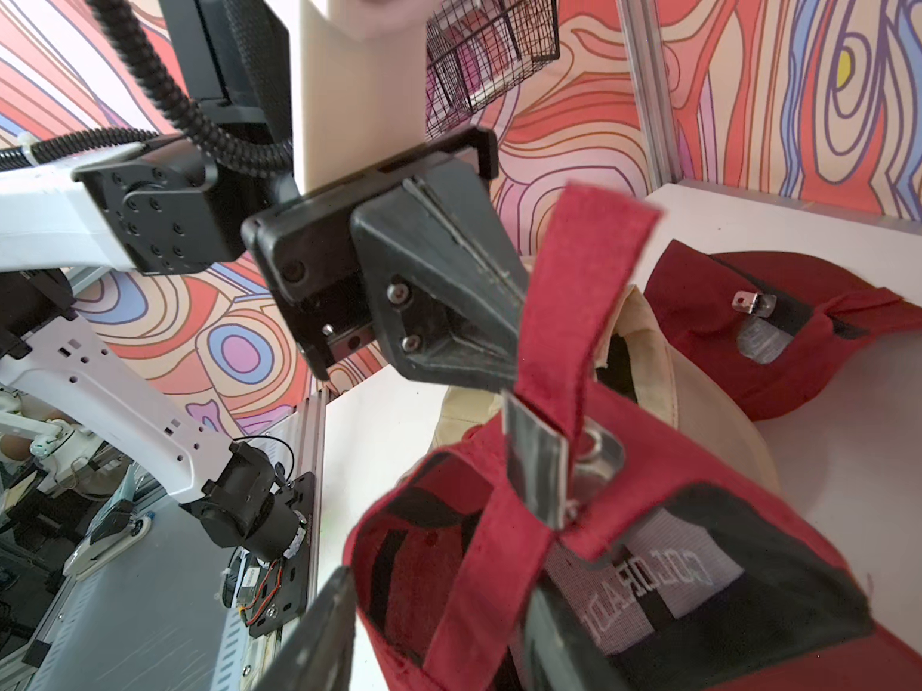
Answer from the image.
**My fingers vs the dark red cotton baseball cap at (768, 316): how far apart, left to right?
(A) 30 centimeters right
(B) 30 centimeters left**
(A)

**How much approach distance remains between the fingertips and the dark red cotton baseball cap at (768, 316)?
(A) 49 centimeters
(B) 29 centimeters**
(B)

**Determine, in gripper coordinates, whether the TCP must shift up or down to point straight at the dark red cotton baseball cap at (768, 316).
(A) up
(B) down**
(B)

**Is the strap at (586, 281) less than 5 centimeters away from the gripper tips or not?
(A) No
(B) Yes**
(A)

